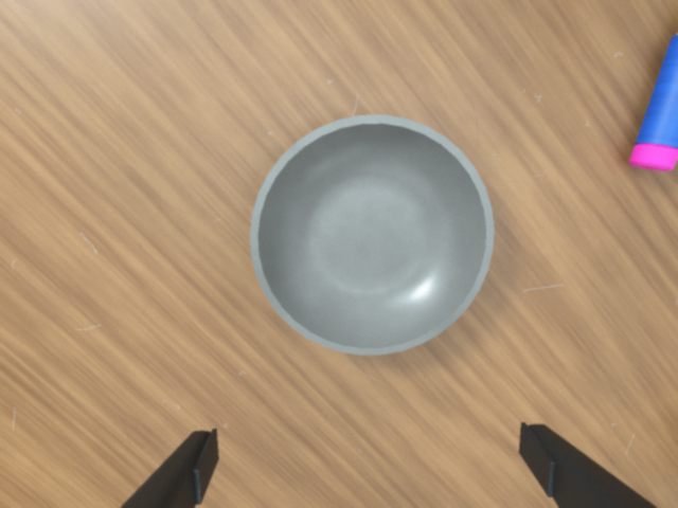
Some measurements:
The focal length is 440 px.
Does the spot at pixel (208,265) lie beyond 300 mm of the camera?
Answer:
No
What's the length of the vector from the spot at pixel (213,379) to the spot at pixel (290,303)? Give it in millimeters.
Answer:
59 mm
How far does the camera sit from the bowl at pixel (372,235)? Give it in millimeters.
Answer:
184 mm
How far is the bowl at pixel (372,235) away from the spot at pixel (217,237)? Give it in millimeters.
Answer:
66 mm
Measure how much further back the spot at pixel (213,379) is relative to the spot at pixel (134,73). Give it in millimeters.
Answer:
29 mm
Distance of the spot at pixel (290,303) from the lens? Give it in millimeters.
Answer:
176 mm
Estimate the camera's range to the spot at pixel (217,237). Give it in millimeters.
Answer:
186 mm
From where this photo was taken, how far away is the spot at pixel (111,282)? Give it in millimeters.
Answer:
189 mm
